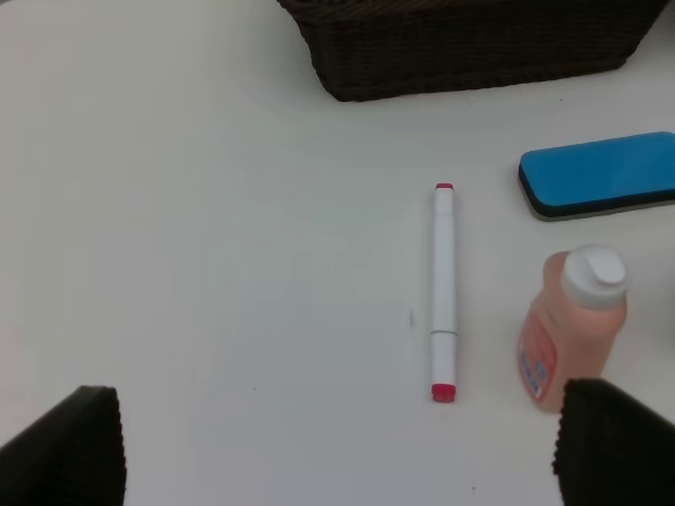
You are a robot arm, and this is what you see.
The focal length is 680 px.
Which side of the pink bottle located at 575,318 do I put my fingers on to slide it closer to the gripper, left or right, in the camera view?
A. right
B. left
A.

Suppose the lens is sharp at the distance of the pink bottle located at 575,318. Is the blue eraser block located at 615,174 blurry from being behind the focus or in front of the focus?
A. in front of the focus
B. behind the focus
B.

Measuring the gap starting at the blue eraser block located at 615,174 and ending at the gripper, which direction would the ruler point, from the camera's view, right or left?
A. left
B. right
A.

